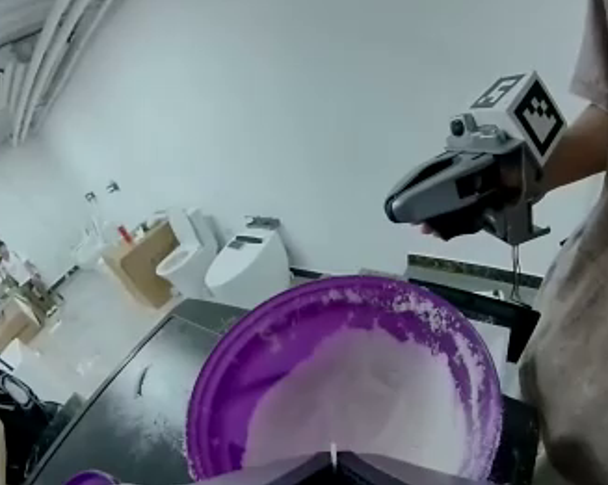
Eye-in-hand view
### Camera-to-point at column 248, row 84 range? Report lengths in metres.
1.7 meters

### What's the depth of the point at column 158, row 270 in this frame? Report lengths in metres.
2.4 meters

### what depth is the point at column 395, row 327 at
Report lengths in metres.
0.2 meters

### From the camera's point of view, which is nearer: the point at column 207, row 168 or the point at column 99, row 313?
The point at column 207, row 168

